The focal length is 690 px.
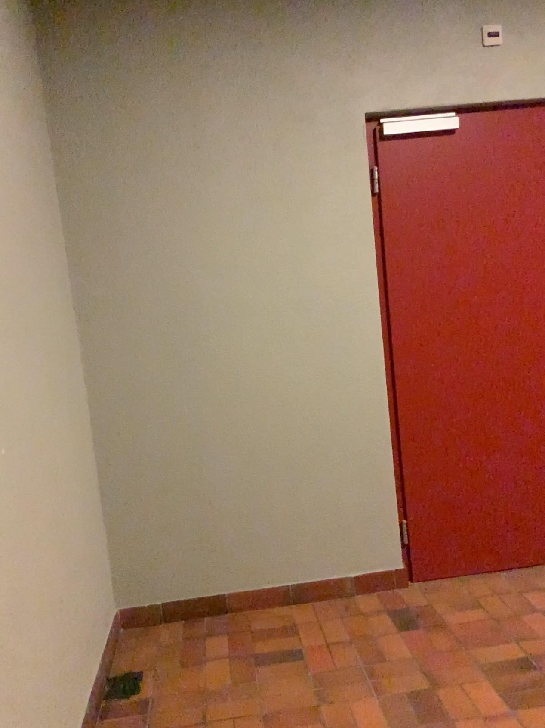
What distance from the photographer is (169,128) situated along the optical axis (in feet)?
9.73

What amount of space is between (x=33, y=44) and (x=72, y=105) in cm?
27

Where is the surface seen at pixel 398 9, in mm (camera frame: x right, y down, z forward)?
(549, -1547, 3010)

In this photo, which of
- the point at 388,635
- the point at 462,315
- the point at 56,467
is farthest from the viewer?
the point at 462,315

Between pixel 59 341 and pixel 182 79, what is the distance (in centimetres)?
125

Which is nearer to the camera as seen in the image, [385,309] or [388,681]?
[388,681]

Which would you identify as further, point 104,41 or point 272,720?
point 104,41

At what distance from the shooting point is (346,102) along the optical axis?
3.03 metres

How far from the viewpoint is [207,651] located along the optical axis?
2.80m

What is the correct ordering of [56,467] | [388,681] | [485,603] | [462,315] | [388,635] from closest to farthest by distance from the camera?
[56,467], [388,681], [388,635], [485,603], [462,315]

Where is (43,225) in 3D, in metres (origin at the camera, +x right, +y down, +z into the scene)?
(-0.86, -0.52, 2.56)

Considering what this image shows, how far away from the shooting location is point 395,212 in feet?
10.3

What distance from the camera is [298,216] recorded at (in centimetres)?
305

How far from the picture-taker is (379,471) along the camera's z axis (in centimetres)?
320

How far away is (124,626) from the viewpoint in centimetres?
306

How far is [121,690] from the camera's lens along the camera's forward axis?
2.57 metres

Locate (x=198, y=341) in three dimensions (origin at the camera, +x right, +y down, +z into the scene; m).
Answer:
(-0.33, -0.10, 3.06)

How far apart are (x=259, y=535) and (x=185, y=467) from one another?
18.6 inches

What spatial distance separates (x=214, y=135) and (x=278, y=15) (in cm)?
58

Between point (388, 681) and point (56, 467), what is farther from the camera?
point (388, 681)

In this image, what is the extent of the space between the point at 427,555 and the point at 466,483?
0.39m

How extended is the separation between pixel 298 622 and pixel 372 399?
1041mm

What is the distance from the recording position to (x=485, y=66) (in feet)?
10.1
